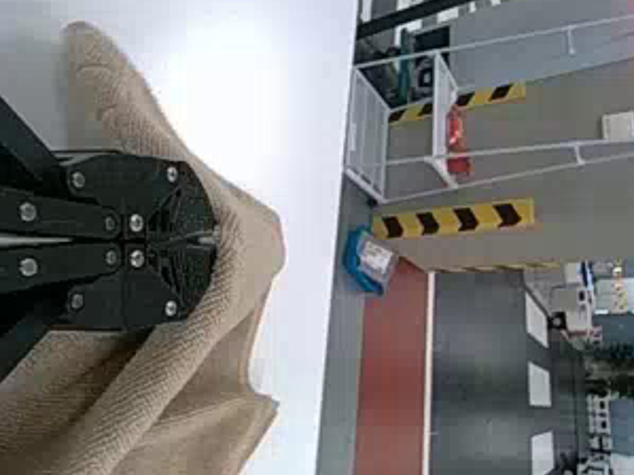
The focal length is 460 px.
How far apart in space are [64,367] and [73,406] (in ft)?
0.071

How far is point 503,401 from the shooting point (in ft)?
14.814

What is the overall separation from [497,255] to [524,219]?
0.537m

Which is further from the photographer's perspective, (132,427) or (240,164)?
(240,164)

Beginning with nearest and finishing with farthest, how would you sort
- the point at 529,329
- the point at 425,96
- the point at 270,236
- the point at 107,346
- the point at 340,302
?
1. the point at 107,346
2. the point at 270,236
3. the point at 340,302
4. the point at 425,96
5. the point at 529,329

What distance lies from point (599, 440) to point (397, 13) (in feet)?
47.550

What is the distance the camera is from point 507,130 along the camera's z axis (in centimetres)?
208.4

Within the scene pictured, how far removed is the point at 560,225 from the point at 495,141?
1.644 ft

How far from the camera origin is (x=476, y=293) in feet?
13.061

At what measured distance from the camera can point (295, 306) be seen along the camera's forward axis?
0.455m

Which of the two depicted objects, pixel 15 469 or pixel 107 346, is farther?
pixel 107 346

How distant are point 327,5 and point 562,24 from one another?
6.879 feet

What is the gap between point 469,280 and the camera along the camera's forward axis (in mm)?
3837

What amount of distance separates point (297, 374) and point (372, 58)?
7.784 feet

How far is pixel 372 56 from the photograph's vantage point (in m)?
2.516

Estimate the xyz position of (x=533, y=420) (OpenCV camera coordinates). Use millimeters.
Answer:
(2899, 2467, 5852)

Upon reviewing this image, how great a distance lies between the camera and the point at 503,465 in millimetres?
4323

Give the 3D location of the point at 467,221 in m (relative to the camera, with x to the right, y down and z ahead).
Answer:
(0.702, -0.074, 2.078)

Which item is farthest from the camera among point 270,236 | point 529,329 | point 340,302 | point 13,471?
point 529,329

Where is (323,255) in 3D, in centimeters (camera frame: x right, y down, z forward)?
(0.8, 1.9, 50.1)

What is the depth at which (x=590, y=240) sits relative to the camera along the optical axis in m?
2.071

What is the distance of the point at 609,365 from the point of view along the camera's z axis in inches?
489.00

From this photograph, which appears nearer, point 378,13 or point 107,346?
point 107,346
